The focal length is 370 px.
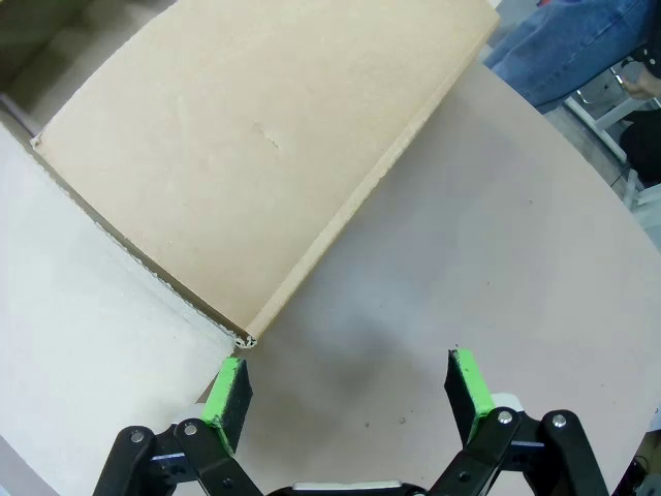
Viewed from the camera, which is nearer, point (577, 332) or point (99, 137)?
point (99, 137)

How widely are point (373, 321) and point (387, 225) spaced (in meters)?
0.069

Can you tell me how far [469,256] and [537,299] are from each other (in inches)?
2.92

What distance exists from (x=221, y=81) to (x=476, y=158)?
223 millimetres

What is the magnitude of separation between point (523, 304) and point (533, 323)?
0.020 meters

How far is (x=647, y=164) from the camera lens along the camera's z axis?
1.283 metres

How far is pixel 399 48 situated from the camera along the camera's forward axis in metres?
0.158

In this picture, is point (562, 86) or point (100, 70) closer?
point (100, 70)

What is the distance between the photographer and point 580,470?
0.069m

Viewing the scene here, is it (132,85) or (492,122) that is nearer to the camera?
(132,85)

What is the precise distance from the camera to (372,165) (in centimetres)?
15.5

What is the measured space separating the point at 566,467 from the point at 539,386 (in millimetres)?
230

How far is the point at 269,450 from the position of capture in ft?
0.762

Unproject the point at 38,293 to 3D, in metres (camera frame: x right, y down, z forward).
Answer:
(-0.138, 0.018, 0.137)

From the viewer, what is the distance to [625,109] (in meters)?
1.135

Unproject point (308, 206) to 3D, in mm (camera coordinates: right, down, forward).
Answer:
(-9, -20, 146)

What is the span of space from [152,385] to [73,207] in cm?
8.9

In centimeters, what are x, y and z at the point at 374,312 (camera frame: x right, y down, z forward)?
(3.0, 3.9, 25.5)

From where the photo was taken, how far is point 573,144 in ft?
4.225

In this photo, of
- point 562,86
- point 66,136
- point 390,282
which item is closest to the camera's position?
point 66,136

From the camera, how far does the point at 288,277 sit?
0.145 meters

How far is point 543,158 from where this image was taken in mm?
296

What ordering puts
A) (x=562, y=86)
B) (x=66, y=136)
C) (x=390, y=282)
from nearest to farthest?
(x=66, y=136)
(x=390, y=282)
(x=562, y=86)
